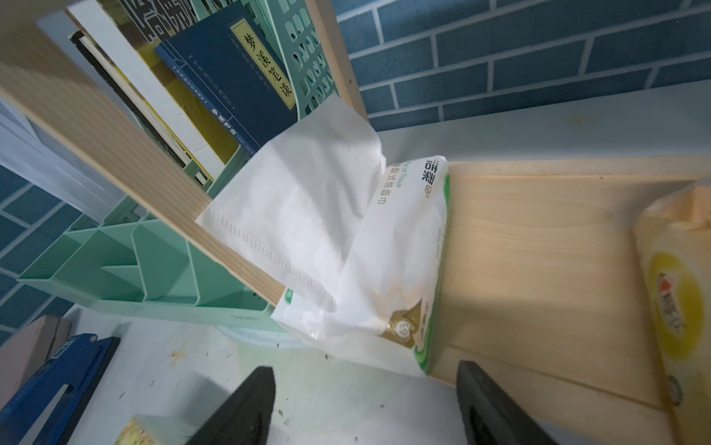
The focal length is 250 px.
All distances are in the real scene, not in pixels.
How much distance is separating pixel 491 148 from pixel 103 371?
19.54 inches

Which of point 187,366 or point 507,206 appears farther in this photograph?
point 187,366

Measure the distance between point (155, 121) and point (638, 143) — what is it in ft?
1.66

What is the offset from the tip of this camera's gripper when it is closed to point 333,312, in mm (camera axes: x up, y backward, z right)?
(10, -38, -14)

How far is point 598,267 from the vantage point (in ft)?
0.51

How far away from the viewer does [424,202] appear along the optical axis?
6.51 inches

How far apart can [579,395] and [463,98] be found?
333 mm

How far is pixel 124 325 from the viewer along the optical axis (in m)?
0.32

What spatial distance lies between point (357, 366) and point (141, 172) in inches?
6.73

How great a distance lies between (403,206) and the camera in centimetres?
16.4

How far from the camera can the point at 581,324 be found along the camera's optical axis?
14.3 cm

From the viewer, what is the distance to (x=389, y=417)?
6.47 inches

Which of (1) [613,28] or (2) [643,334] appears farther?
(1) [613,28]

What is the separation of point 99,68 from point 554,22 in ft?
1.58

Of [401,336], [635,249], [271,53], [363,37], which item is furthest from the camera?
[363,37]

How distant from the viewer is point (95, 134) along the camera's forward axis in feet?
0.27

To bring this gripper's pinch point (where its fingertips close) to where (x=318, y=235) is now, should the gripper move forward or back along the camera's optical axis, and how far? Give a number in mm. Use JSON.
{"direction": "forward", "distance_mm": 41}

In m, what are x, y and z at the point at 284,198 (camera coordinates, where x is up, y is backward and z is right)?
(0.016, -0.131, -0.039)

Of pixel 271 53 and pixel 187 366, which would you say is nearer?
pixel 187 366

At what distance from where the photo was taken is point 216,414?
70 mm

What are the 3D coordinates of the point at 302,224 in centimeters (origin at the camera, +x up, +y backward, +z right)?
(0.3, -13.4, -3.0)

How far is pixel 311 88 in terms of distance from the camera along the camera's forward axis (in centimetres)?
27.1

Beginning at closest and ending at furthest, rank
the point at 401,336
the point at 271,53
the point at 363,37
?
1. the point at 401,336
2. the point at 271,53
3. the point at 363,37

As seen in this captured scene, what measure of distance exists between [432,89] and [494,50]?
7.9 centimetres

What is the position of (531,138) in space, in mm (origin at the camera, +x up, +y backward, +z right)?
(92, -270, 186)

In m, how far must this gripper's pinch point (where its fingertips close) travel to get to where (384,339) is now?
0.03

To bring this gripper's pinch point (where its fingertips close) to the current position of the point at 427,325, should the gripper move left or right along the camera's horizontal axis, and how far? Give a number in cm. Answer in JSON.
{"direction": "right", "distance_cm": 3.5}
